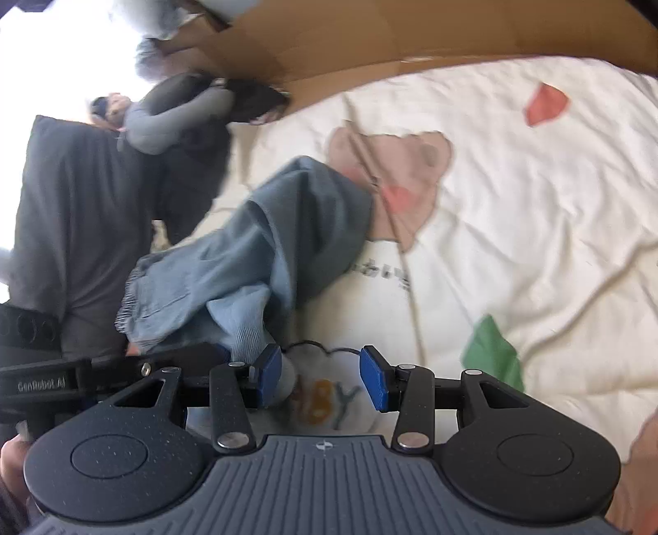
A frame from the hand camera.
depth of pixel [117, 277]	24.5 in
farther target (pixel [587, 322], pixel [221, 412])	pixel [587, 322]
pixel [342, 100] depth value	17.1 in
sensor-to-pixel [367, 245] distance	13.0 in
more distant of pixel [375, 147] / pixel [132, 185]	pixel [132, 185]
